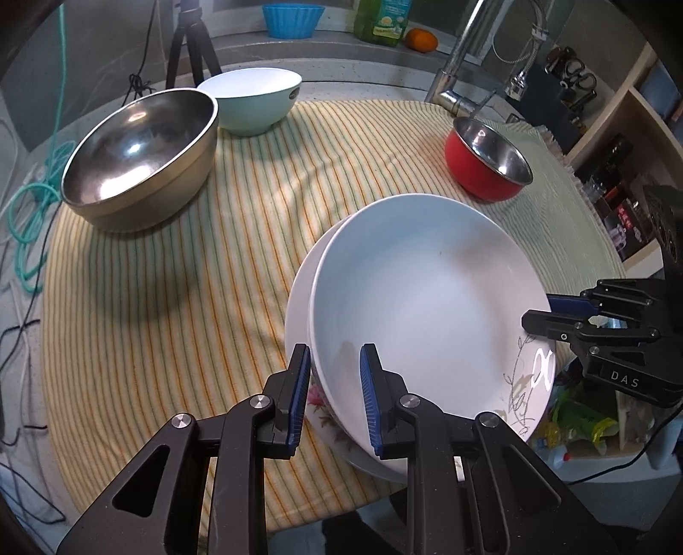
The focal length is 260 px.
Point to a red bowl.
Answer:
(487, 157)

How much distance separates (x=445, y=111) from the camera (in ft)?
1.052

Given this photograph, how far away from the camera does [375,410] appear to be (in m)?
0.076

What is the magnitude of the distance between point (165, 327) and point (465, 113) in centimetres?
44.7

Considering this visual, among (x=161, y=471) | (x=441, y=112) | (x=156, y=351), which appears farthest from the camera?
(x=441, y=112)

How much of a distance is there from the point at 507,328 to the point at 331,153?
21.4 centimetres

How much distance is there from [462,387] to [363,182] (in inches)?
7.06

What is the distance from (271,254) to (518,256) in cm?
18.1

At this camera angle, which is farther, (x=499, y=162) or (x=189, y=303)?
(x=499, y=162)

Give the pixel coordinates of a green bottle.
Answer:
(381, 18)

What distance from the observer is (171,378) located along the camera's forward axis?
133mm

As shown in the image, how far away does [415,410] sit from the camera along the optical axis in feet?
0.237

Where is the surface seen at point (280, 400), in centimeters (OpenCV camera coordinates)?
(-1.9, 3.8, 7.9)

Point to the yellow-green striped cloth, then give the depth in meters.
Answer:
(170, 299), 0.152 meters

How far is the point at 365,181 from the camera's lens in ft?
0.714

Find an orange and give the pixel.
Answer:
(421, 39)

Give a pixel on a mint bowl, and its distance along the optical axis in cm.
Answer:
[255,100], 17.0 cm

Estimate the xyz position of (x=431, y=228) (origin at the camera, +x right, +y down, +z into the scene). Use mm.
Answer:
(65, -38, 170)

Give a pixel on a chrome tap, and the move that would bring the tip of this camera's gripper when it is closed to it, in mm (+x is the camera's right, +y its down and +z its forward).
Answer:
(445, 80), offset (165, -344, 152)

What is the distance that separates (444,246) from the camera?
175mm

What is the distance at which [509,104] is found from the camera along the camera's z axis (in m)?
0.442

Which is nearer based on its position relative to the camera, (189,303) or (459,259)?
(189,303)

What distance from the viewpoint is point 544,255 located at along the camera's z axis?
0.781 ft
